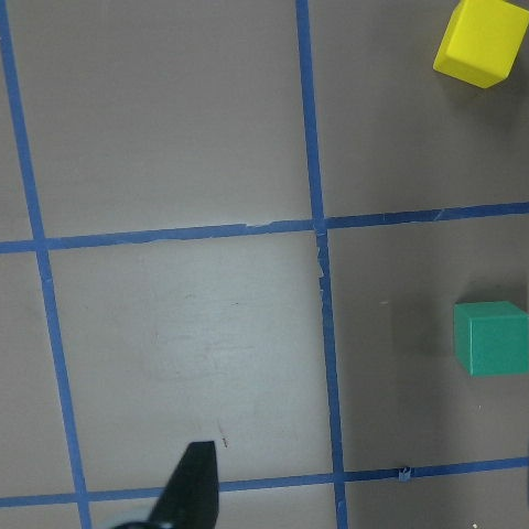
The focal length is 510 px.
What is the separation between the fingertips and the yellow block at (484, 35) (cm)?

32.5 cm.

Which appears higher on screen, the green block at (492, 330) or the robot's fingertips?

The green block at (492, 330) is higher in the picture.

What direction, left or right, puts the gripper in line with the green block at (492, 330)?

Pretty sure it's right.

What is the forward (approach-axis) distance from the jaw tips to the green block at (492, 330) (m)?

The green block at (492, 330): 0.250 m.

